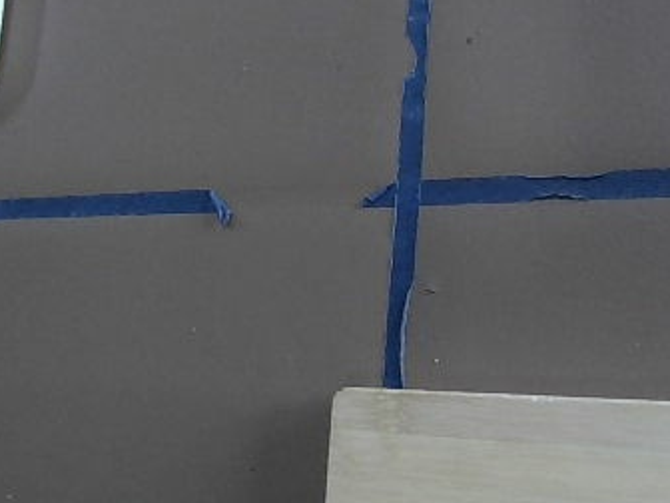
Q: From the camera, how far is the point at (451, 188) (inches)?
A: 13.6
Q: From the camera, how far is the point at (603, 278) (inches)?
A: 12.4
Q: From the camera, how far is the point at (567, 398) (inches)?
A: 11.9
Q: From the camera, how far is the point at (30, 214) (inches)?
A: 17.3
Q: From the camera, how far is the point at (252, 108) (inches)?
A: 15.5
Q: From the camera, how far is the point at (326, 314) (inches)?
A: 14.2
